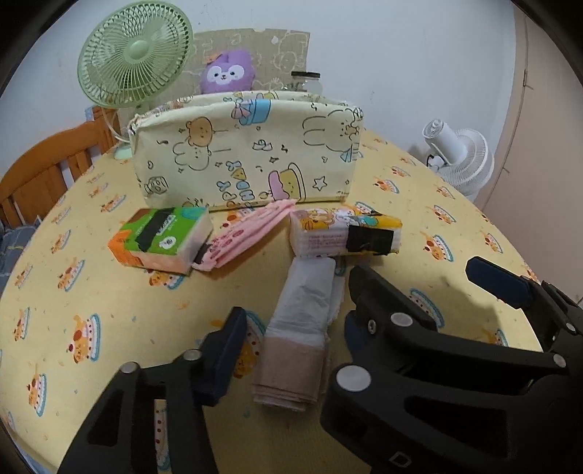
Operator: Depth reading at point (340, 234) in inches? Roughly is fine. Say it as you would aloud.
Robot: five inches
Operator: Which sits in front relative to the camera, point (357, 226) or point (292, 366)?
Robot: point (292, 366)
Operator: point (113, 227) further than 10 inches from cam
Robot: no
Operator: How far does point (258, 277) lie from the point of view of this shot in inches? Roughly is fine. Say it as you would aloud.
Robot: six inches
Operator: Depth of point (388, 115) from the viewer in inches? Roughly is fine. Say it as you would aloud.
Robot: twenty-four inches
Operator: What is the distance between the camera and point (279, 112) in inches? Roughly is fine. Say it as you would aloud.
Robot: six inches
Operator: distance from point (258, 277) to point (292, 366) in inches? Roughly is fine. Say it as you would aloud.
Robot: three inches
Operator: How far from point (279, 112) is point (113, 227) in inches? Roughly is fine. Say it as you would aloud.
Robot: eight inches
